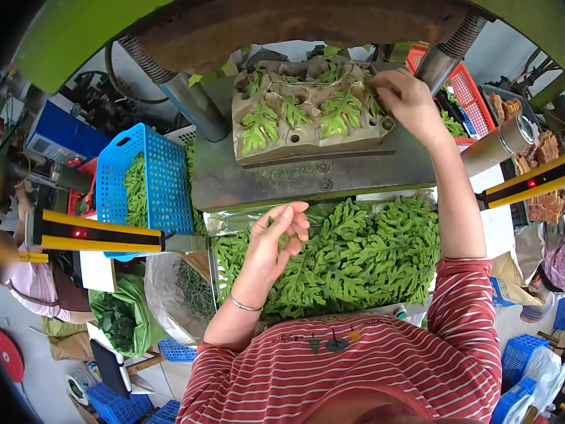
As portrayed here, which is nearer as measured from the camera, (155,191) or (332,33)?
(332,33)

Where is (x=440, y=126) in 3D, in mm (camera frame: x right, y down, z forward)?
(195, -109, 203)

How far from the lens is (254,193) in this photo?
1.176 ft

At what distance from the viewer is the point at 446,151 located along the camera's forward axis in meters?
0.20

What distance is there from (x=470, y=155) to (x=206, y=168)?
22.00 inches

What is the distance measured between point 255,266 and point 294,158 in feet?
0.58

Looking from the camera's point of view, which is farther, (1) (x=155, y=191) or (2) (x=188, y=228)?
(2) (x=188, y=228)

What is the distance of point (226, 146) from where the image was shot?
375mm

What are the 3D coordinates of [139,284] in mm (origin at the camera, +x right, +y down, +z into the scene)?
(-599, 293, 721)

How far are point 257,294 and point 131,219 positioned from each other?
0.57m

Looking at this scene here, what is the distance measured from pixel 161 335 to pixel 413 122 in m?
1.18

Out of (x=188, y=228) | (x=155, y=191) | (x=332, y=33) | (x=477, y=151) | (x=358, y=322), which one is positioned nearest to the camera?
(x=332, y=33)

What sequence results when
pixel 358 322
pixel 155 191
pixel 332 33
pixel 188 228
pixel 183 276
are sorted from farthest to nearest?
pixel 183 276 → pixel 188 228 → pixel 155 191 → pixel 358 322 → pixel 332 33

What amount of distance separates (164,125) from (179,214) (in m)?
1.11

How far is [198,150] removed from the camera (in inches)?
15.14

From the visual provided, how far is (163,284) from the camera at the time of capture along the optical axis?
721 mm

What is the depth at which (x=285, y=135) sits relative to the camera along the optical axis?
0.29 metres

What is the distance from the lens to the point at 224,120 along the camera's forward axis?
1.205 feet

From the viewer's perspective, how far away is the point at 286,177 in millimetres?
354

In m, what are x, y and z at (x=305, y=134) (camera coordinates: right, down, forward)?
(0.031, -0.110, 0.293)

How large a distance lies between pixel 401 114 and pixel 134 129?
24.43 inches

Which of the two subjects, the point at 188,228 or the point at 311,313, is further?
the point at 188,228

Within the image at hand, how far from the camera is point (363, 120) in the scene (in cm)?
28.8
